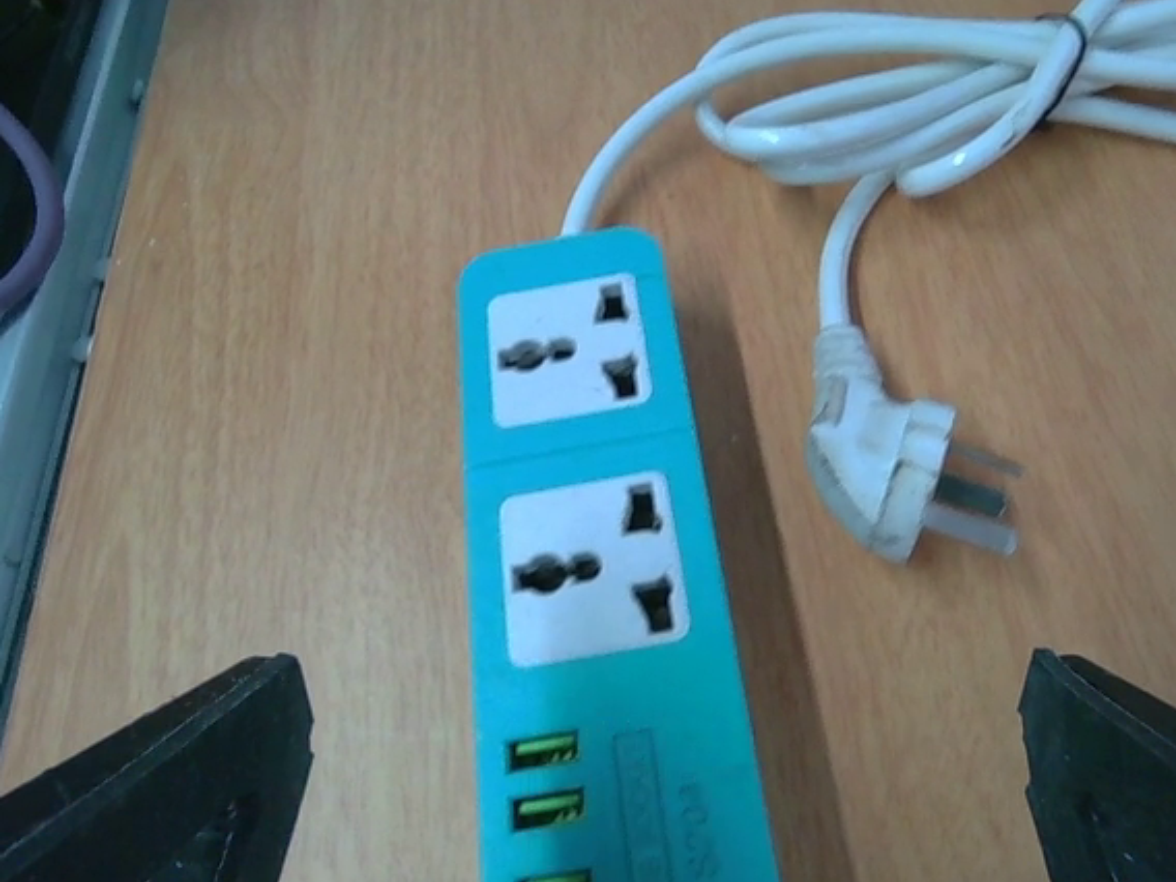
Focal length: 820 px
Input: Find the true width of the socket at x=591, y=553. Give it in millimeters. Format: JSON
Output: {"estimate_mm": 34}
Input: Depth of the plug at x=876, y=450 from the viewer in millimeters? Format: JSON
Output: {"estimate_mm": 164}
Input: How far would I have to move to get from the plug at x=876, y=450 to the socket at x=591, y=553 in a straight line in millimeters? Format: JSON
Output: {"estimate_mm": 61}
